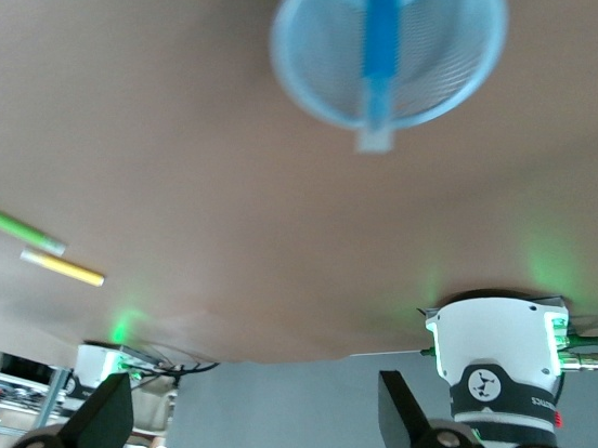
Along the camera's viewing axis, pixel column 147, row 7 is 11 inches out.
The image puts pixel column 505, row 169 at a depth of 14 inches.
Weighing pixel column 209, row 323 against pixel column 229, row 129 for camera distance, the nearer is pixel column 229, row 129.
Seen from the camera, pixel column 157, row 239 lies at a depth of 22 inches.
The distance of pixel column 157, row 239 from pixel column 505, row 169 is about 17 inches.
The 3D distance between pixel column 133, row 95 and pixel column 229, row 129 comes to 3 inches.
